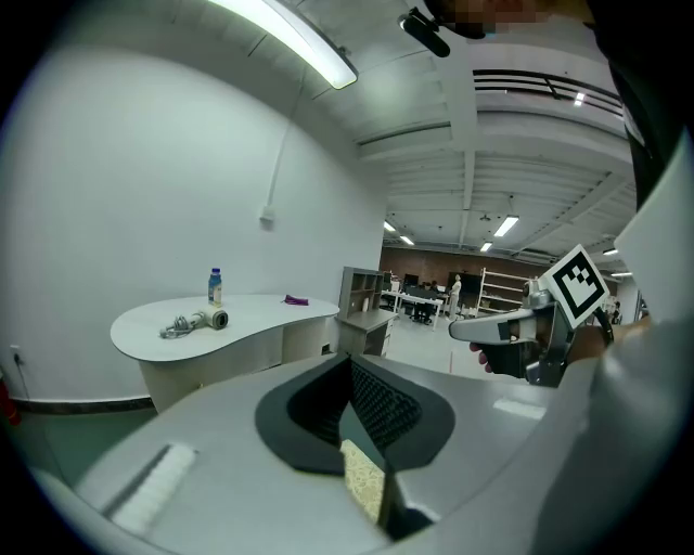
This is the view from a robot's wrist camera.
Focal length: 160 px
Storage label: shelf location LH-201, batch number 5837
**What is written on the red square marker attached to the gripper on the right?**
The square marker isn't red; it has a black and white pattern.

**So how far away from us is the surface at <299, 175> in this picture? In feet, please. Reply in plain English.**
It's roughly 4.0 feet from the lens.

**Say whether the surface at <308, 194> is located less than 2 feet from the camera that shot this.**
No.

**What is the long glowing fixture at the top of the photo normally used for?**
It is normally used to light the room.

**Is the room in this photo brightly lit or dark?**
Brightly lit

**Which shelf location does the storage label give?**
LH-201

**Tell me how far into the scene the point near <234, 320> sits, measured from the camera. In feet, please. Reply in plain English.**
Depth: 2.0 feet.

